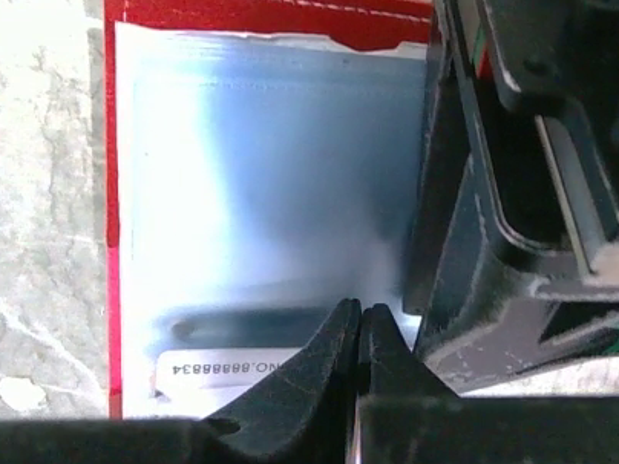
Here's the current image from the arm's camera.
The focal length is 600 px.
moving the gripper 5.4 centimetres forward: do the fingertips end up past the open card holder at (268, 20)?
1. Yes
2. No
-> 1
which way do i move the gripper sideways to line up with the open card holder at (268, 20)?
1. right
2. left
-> 2
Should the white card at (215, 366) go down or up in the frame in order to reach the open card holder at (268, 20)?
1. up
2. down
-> 1
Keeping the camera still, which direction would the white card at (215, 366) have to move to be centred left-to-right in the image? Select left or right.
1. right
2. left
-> 1
